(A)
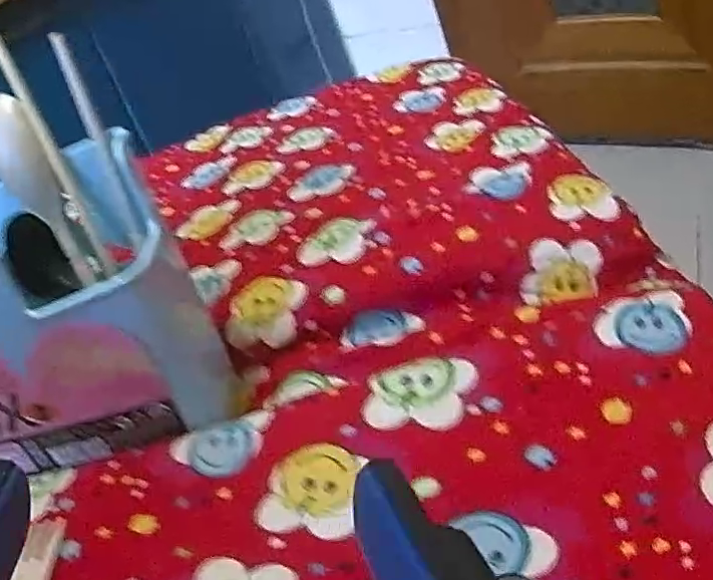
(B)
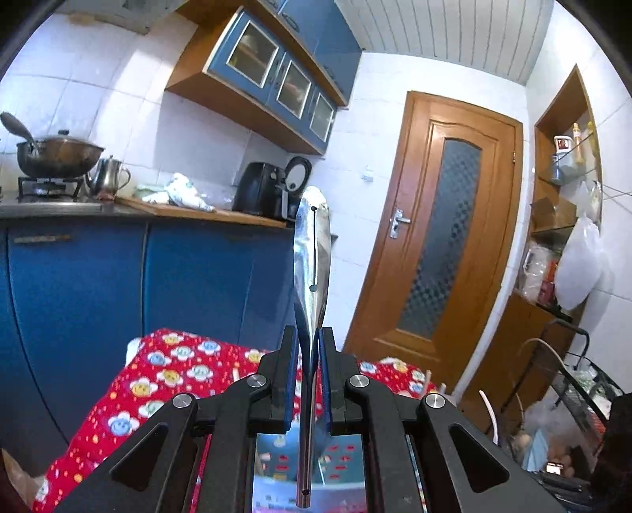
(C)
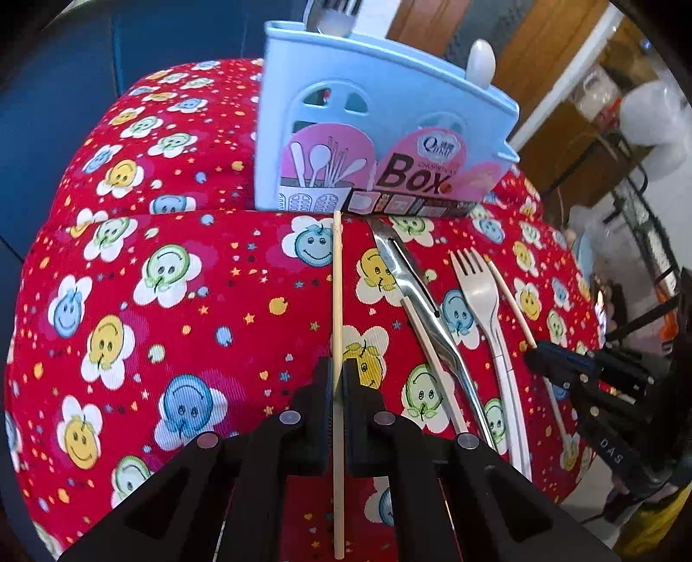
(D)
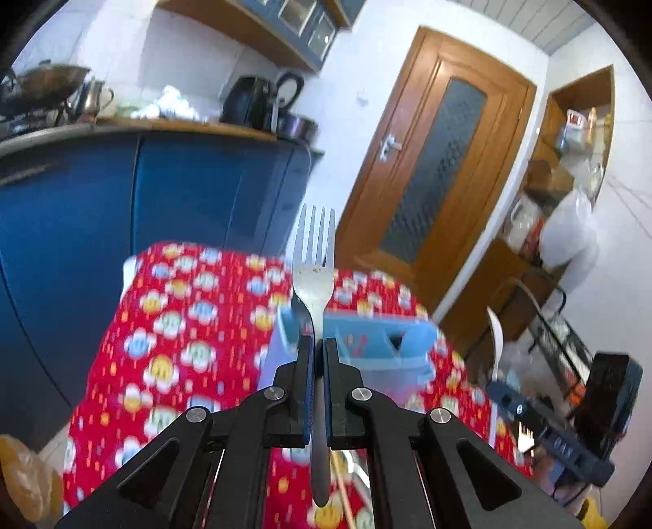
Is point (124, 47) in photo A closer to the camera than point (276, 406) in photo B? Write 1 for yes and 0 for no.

0

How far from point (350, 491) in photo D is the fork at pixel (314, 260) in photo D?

~0.219 metres.

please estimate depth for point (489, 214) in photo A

~0.289 metres.

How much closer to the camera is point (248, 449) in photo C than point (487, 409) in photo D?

0.259 metres.

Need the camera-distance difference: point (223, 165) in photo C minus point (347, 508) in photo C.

~0.075 metres.

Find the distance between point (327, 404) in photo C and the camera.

~0.087 metres.

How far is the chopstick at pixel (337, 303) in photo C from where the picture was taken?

~0.138 metres.

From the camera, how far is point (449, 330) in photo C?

~0.145 metres.

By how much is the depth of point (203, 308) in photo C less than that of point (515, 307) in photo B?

0.841 metres.

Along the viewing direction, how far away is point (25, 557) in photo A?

~0.185 metres.

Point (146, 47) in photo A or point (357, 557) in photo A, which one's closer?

Point (357, 557) in photo A.

